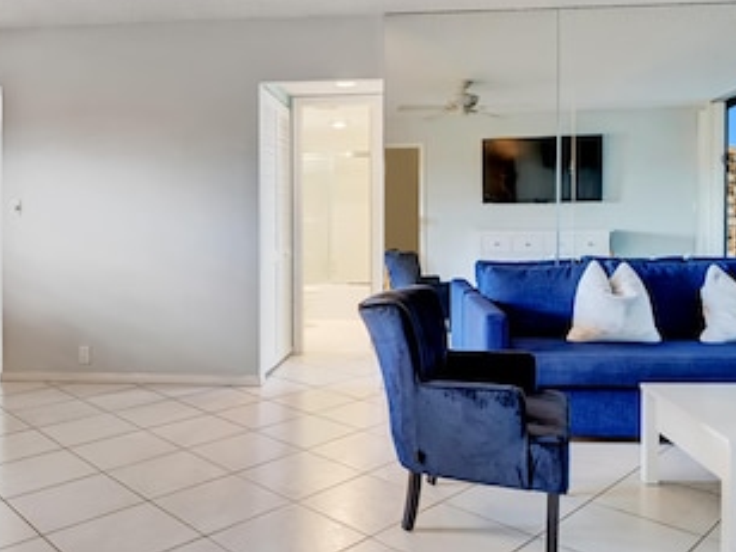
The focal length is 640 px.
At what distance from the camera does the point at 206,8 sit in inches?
157

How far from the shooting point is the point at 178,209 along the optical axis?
14.3 feet

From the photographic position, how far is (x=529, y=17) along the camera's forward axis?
4237 mm

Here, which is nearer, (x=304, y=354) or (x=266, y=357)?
(x=266, y=357)

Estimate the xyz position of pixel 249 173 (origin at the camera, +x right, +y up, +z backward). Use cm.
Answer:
(-81, 71, -431)

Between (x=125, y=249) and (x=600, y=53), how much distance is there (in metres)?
3.53

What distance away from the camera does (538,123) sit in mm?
4386

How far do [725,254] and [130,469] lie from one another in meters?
3.84

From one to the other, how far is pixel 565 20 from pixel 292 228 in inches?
102

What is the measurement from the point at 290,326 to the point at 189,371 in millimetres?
1179

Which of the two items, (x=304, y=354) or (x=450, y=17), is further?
(x=304, y=354)

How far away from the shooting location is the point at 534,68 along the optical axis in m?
4.35

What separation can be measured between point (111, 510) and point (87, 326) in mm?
2176

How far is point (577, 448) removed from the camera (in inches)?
131

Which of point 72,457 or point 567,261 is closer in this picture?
point 72,457

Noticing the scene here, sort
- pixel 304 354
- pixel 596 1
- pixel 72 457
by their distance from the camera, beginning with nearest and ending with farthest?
pixel 72 457 → pixel 596 1 → pixel 304 354

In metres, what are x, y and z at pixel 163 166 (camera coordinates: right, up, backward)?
(-1.42, 0.77, -4.34)

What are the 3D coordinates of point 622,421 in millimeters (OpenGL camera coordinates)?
(1275, -719, -3357)

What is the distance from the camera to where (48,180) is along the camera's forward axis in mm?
4372

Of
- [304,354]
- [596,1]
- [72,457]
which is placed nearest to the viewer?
[72,457]

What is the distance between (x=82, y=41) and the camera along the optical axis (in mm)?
4279

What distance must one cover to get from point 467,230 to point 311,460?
209 centimetres

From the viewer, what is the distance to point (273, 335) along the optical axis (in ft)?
15.9
